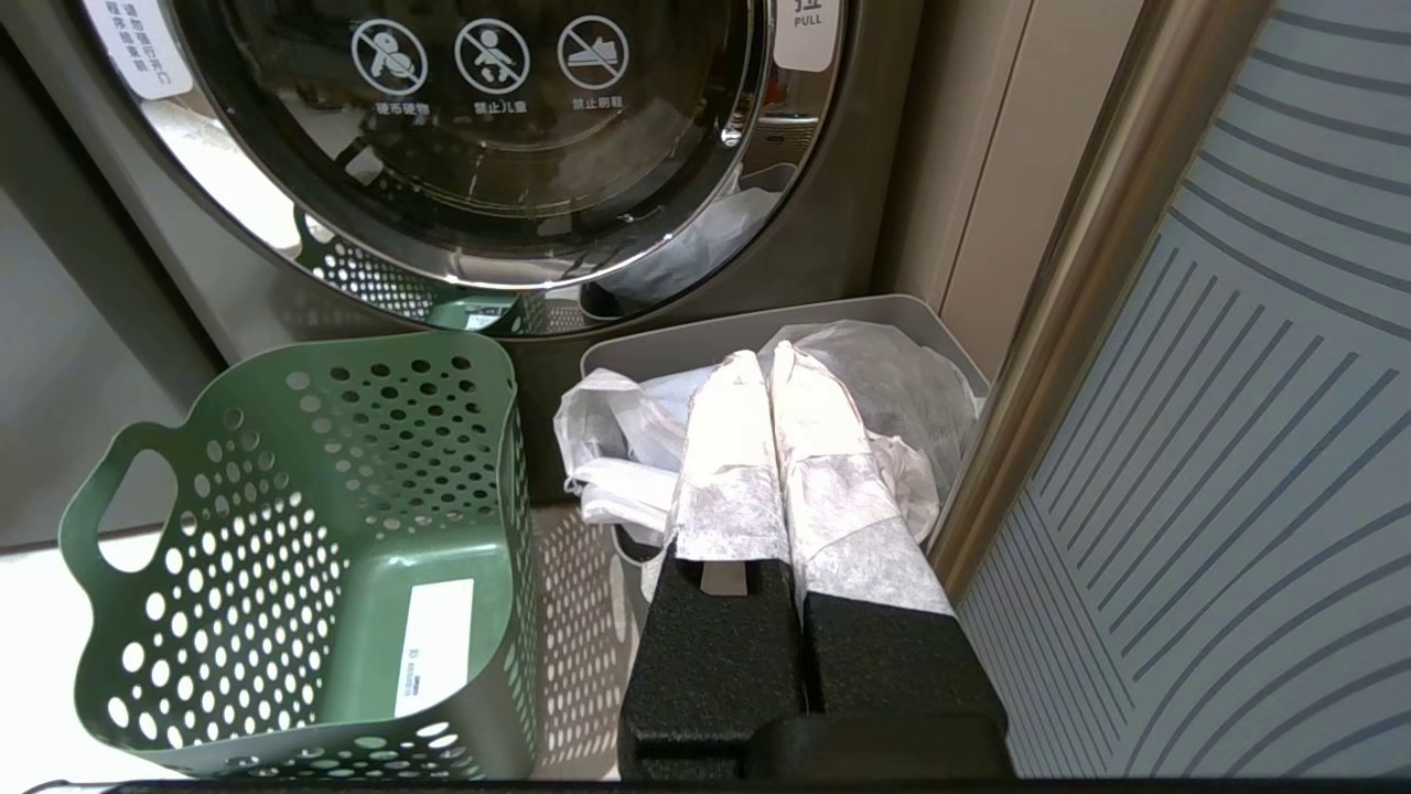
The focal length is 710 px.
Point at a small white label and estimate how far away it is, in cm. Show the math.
Position in the image: (433, 671)
Edges: (403, 644), (469, 652)
Apparent size = sqrt((469 - 403)^2 + (652 - 644)^2) = 66 px
True size ≈ 7.5 cm
Distance = focal length * true size / apparent size = 710 * 7.5 / 66 = 80.7 cm
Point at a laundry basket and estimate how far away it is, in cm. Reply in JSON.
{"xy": [311, 648], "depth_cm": 73.1}
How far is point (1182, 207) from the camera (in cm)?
27.0
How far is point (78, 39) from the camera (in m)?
0.485
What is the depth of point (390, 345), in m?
0.682
